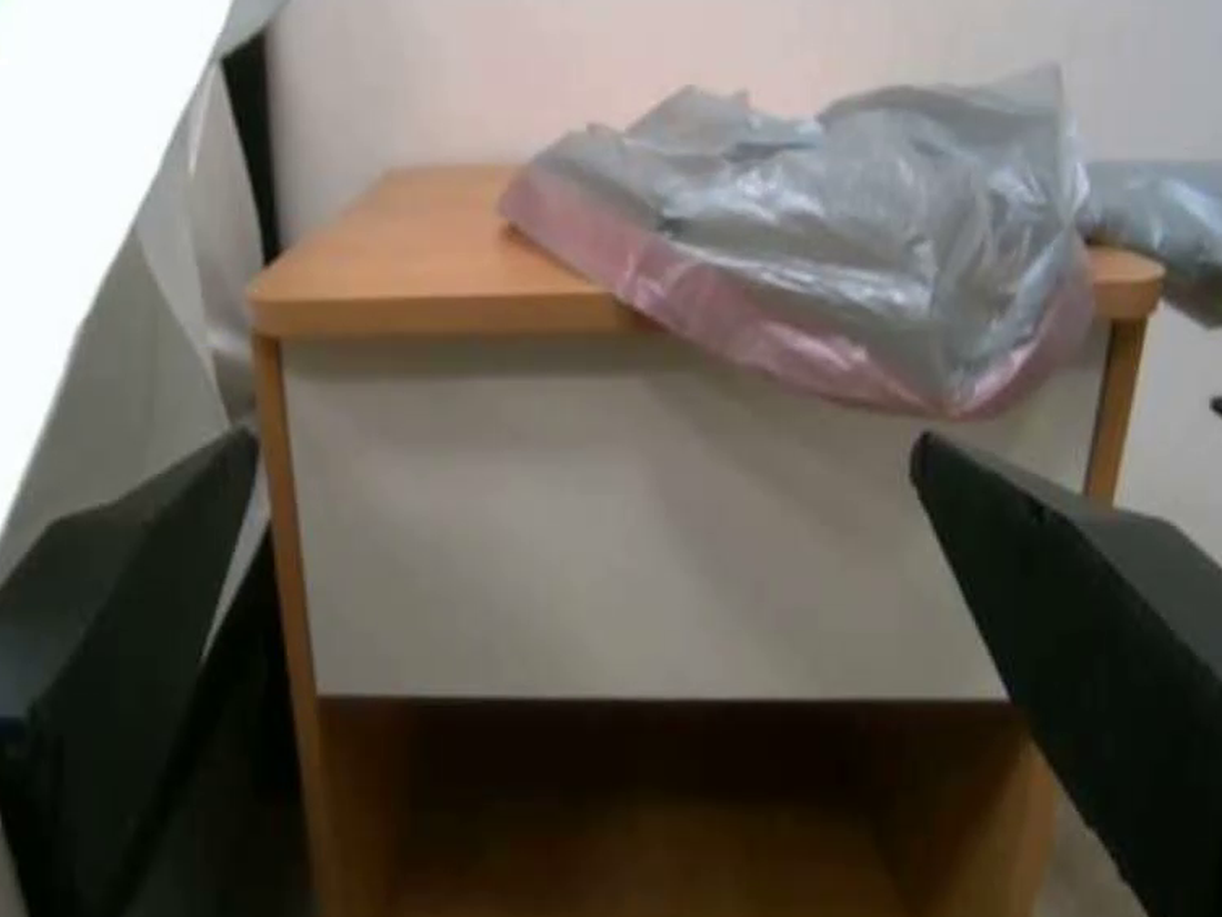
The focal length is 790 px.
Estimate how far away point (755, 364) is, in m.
0.29
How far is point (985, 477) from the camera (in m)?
0.10
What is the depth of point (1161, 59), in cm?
58.5
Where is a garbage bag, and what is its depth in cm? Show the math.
Position in the image: (878, 250)
Endpoints: (570, 265), (1080, 239)
Apparent size = √((1080 − 570)² + (265 − 239)²) = 511 px
Real size ≈ 18.4 cm
Distance = focal length × real size / apparent size = 790 × 18.4 / 511 = 28.4 cm
